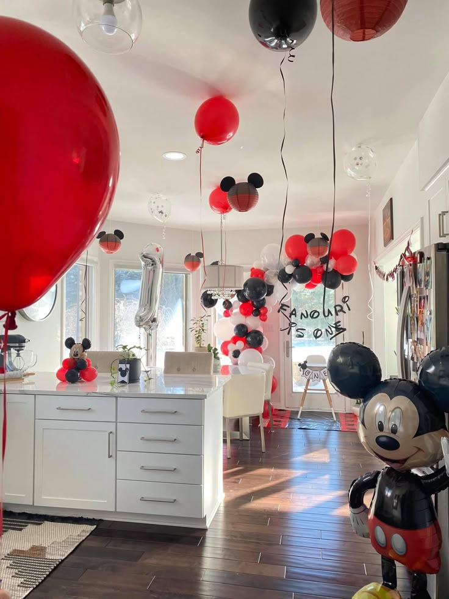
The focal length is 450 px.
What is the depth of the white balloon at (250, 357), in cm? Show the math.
Edges: (237, 361), (263, 357)
True size ≈ 31.8 cm
Size in the image = √((263 − 237)² + (361 − 357)²) = 26 px
Depth = focal length × true size ÷ size in the image = 450 × 31.8 ÷ 26 = 550.4 cm
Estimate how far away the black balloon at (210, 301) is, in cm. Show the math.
Edges: (207, 291), (207, 309)
True size ≈ 23.0 cm
Size in the image = 309 − 291 = 18 px
Depth = focal length × true size ÷ size in the image = 450 × 23.0 ÷ 18 = 575.0 cm
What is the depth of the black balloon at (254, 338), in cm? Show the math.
Edges: (255, 329), (255, 348)
True size ≈ 24.5 cm
Size in the image = 348 − 329 = 19 px
Depth = focal length × true size ÷ size in the image = 450 × 24.5 ÷ 19 = 580.3 cm
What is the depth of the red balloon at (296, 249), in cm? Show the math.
Edges: (298, 234), (299, 263)
True size ≈ 32.4 cm
Size in the image = √((299 − 298)² + (263 − 234)²) = 29 px
Depth = focal length × true size ÷ size in the image = 450 × 32.4 ÷ 29 = 502.8 cm
